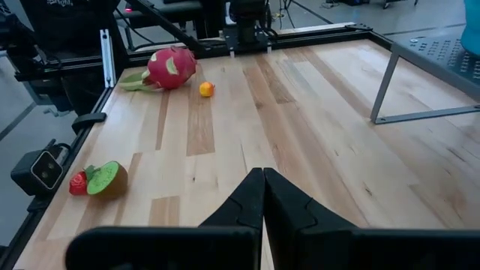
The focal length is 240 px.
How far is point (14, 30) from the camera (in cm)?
60.5
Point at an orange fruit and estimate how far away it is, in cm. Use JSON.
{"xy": [207, 87], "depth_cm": 51.7}
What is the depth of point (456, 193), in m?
0.298
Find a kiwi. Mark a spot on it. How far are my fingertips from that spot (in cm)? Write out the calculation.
Where the fingertips would meet: at (264, 177), depth ≈ 10.9 cm
Kiwi: at (107, 184), depth ≈ 30.5 cm
Ahead = object depth - fingertip depth = 30.5 - 10.9 = 19.6 cm
Right of the fingertips ≈ -17.8 cm
Down from the fingertips ≈ 4.3 cm
Total distance = √(ahead² + right² + down²) = √(19.6² + (-17.8)² + 4.3²) = 26.8 cm
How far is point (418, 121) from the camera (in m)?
0.413
